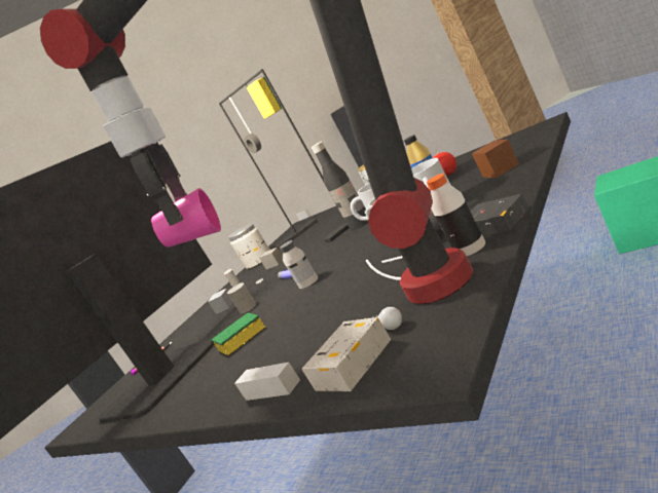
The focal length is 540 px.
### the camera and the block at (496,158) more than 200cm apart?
No.

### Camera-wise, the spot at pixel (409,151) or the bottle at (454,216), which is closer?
The bottle at (454,216).

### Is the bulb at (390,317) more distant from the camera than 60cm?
Yes.

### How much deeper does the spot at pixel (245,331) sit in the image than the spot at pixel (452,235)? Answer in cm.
17.6cm.

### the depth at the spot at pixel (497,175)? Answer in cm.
114.9cm.

